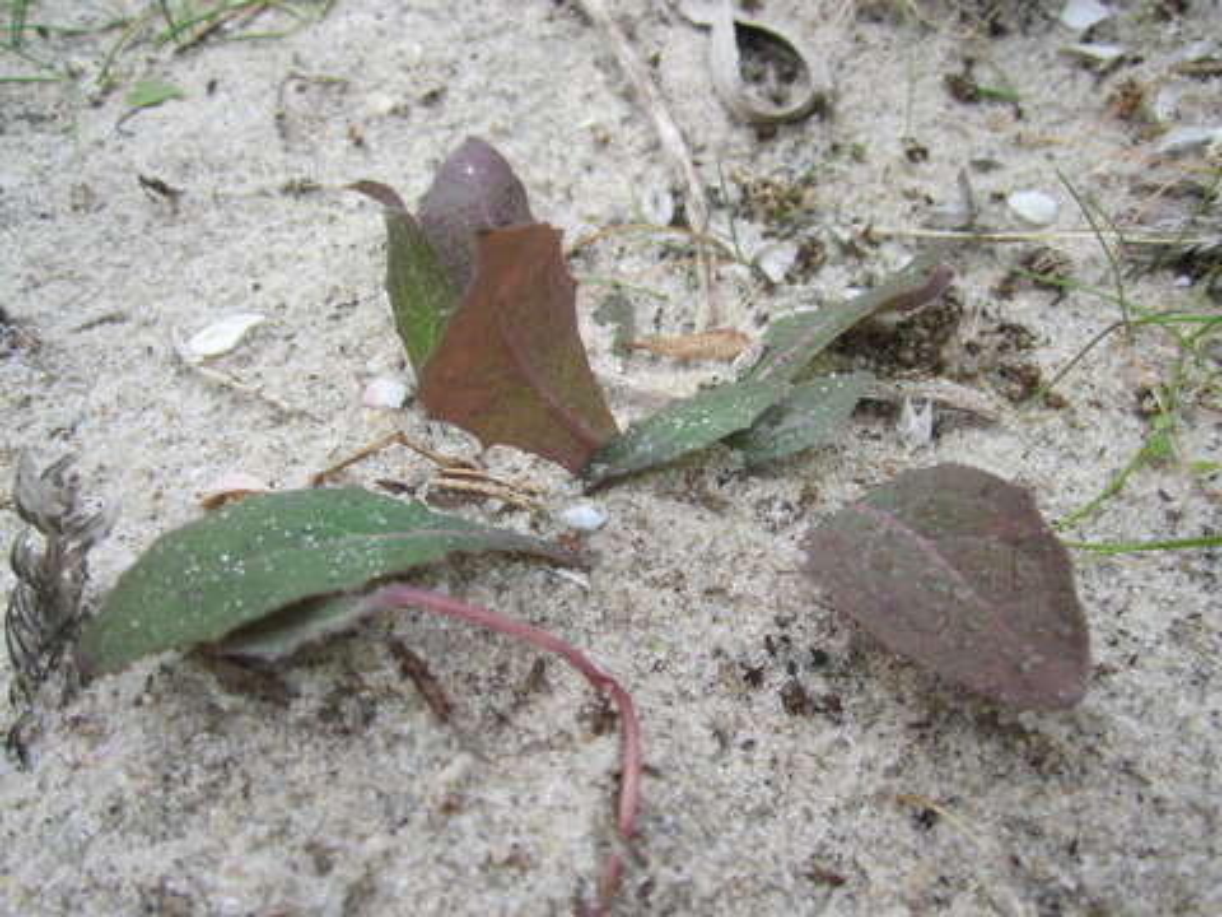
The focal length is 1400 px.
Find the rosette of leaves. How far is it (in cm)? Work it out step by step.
Position in the image: (538, 352)
Edges: (390, 281), (849, 413)
Size in the image = √((849 − 390)² + (413 − 281)²) = 478 px
True size ≈ 6.8 cm
Depth = focal length × true size ÷ size in the image = 1400 × 6.8 ÷ 478 = 19.9 cm
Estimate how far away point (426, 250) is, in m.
0.204
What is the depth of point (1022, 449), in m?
0.212
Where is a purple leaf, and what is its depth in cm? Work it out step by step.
Position in the image: (961, 584)
Edges: (846, 508), (1088, 668)
Size in the image = √((1088 − 846)² + (668 − 508)²) = 290 px
True size ≈ 3.6 cm
Depth = focal length × true size ÷ size in the image = 1400 × 3.6 ÷ 290 = 17.4 cm
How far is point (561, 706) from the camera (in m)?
0.177
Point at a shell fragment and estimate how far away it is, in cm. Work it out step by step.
Position in the image: (220, 337)
Edges: (184, 355), (266, 317)
Size in the image = √((266 − 184)² + (355 − 317)²) = 90 px
True size ≈ 1.5 cm
Depth = focal length × true size ÷ size in the image = 1400 × 1.5 ÷ 90 = 23.3 cm
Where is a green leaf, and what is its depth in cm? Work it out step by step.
Position in the image: (271, 566)
Edges: (82, 632), (561, 551)
Size in the image = √((561 − 82)² + (632 − 551)²) = 486 px
True size ≈ 5.9 cm
Depth = focal length × true size ÷ size in the image = 1400 × 5.9 ÷ 486 = 17.0 cm
